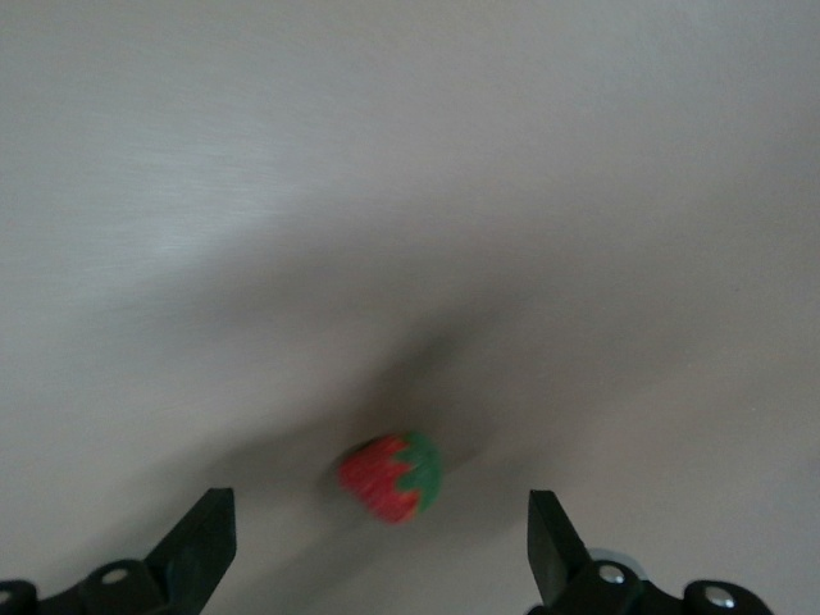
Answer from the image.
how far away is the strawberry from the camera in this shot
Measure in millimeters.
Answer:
Maybe 171 millimeters.
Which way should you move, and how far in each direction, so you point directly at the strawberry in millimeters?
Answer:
Jog 3 millimeters to the right and 4 millimeters up.
